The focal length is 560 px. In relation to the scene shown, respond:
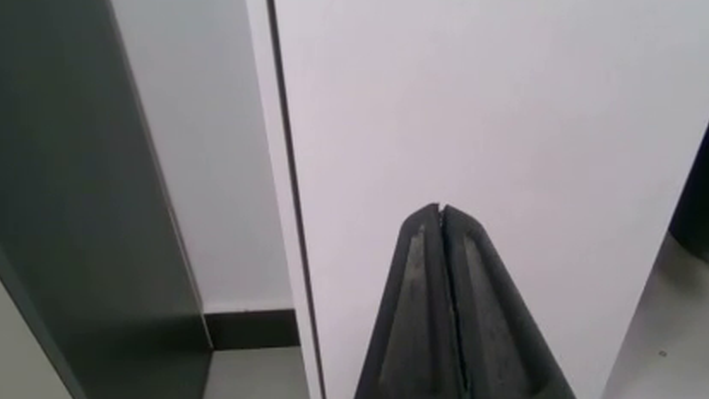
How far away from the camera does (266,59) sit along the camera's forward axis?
0.933ft

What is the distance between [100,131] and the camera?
19.33 inches

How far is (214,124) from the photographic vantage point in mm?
594

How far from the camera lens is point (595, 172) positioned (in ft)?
1.077

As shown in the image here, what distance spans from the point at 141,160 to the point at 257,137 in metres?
0.117

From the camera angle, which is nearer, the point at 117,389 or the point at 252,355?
the point at 117,389

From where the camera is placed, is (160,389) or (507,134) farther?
(160,389)

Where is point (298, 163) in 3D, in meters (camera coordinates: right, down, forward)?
(-0.030, -0.019, 0.316)

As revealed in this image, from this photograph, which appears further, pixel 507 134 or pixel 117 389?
pixel 117 389

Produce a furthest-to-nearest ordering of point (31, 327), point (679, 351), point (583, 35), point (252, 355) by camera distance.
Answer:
point (252, 355) → point (679, 351) → point (31, 327) → point (583, 35)

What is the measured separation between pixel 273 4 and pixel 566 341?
31.4 cm

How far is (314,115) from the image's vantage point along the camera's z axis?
302 mm

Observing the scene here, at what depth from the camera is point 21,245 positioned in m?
0.371

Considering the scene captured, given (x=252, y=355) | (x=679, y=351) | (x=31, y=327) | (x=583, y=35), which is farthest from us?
(x=252, y=355)

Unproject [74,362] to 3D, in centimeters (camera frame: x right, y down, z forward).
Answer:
(-20.9, 12.3, 42.1)

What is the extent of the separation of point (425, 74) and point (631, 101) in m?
0.118

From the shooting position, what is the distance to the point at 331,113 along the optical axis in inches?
11.92

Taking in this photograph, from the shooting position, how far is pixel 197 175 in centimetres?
62.6

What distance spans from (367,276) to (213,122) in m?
0.305

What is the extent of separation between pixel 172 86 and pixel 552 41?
0.402 m

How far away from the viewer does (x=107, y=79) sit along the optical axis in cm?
50.9

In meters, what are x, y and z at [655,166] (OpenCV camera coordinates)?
(0.183, -0.020, 0.327)

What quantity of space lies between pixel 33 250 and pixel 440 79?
0.291 meters
